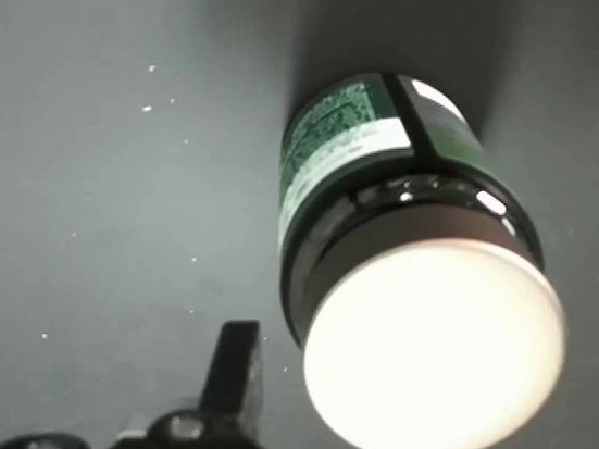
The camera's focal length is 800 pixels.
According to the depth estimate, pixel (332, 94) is 0.249 m from the camera.
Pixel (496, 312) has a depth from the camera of 0.160 m.
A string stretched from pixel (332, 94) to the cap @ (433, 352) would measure 0.110 m.
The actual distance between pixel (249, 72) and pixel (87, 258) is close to 0.089 m.
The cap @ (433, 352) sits 0.164 m from the camera.
